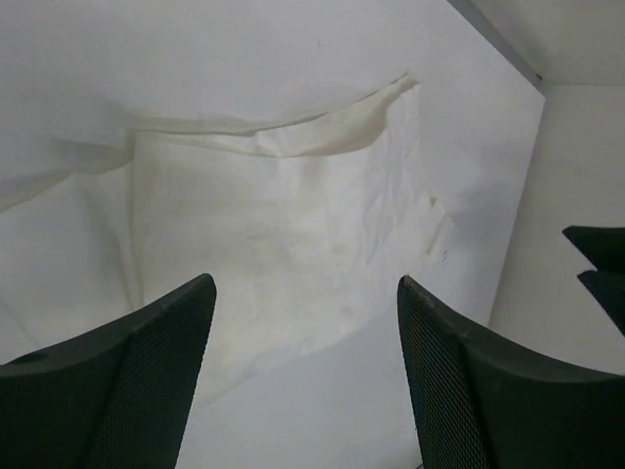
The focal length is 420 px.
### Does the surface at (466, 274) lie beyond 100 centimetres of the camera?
no

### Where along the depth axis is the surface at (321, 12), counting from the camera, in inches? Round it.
12 inches

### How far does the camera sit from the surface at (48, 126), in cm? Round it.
20 centimetres

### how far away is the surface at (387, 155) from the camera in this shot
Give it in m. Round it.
0.42 metres

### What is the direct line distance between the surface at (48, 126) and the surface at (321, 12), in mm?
206 millimetres

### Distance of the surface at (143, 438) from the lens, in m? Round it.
0.09 metres

